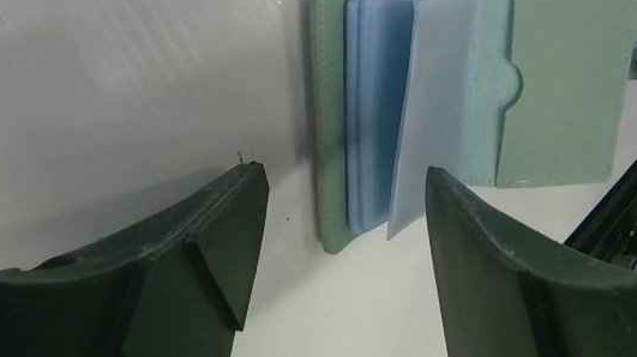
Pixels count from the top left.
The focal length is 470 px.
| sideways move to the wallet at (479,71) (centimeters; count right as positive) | 5.6 |
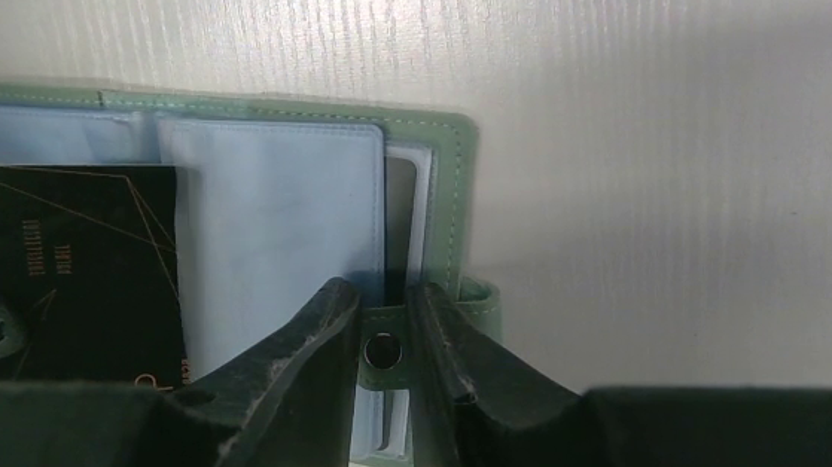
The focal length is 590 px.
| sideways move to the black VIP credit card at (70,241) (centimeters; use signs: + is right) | -8.1 |
